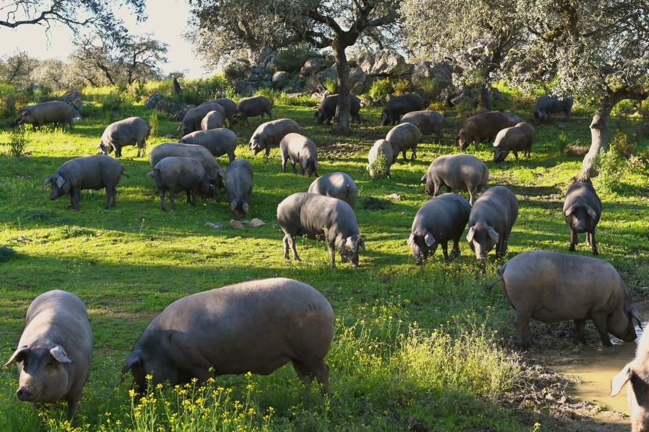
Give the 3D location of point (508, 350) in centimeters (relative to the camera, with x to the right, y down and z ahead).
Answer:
(286, 210, 1006)

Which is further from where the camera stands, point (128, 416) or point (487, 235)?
point (487, 235)

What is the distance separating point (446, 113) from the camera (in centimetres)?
3035

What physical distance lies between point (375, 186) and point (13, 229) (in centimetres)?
1041

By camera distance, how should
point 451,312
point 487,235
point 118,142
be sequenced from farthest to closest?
point 118,142 > point 487,235 > point 451,312

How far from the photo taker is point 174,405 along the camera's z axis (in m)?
7.22

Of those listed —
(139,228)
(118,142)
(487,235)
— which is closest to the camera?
(487,235)

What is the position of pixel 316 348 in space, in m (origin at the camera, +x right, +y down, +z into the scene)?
(-0.09, 1.53, 7.53)

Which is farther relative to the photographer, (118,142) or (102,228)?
(118,142)

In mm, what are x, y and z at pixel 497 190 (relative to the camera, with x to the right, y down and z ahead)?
(3901, -574, 14581)

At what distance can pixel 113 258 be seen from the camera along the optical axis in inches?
563

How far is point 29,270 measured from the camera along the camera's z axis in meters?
13.2

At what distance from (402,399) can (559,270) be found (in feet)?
12.1

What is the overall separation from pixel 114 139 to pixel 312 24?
9.46 m

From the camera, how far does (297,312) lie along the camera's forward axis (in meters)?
7.45

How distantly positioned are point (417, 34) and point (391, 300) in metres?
13.3

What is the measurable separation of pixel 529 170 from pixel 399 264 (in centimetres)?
1026

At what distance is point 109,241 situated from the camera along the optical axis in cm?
1554

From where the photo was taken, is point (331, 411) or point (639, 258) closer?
point (331, 411)

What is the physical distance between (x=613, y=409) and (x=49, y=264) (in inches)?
433

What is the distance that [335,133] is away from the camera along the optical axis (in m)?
27.5

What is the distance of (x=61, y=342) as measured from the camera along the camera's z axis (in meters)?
7.05

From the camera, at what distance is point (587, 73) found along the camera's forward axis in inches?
696
